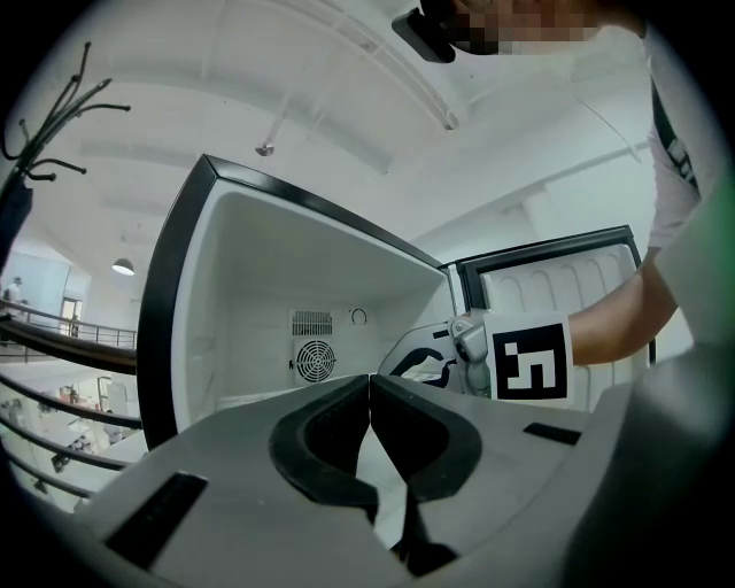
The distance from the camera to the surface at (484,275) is 33 cm.
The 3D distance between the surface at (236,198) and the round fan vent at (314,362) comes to 30 cm.
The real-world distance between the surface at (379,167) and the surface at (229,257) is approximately 339 cm.
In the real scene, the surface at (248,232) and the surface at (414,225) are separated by 258 cm, point to point.
